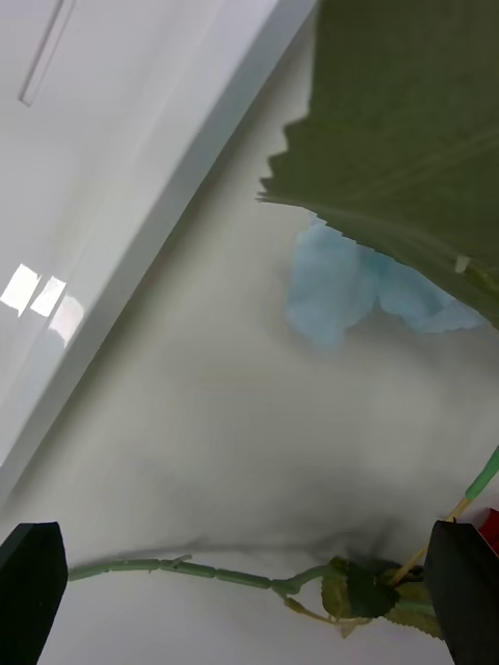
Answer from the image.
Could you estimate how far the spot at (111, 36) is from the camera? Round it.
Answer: Maybe 6 inches.
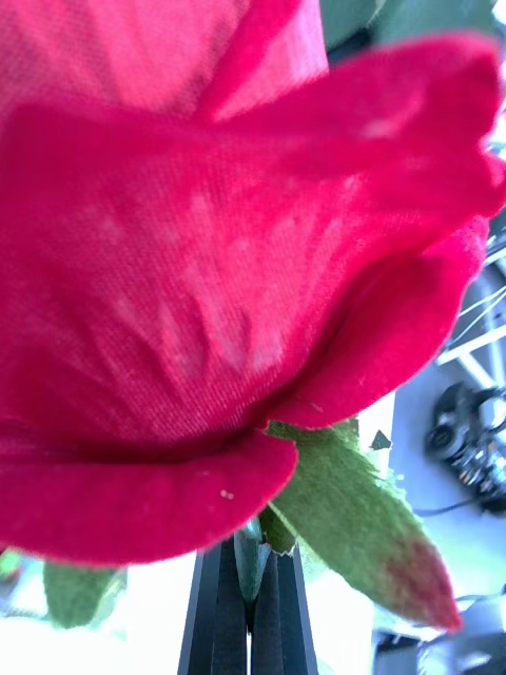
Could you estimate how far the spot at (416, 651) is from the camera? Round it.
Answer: Maybe 21 inches.
